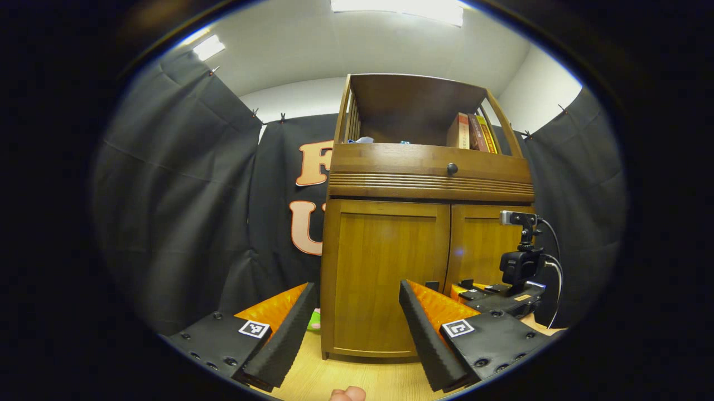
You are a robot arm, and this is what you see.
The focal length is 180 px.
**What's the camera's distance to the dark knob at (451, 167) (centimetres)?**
That's 34.3 cm.

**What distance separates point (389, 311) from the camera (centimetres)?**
32.6 cm.

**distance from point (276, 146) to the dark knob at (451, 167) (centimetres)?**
roughly 104.0 cm

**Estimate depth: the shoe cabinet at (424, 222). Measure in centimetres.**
Around 34.8 cm.

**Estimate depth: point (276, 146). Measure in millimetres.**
Depth: 1017 mm.

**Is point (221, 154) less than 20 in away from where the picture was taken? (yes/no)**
no

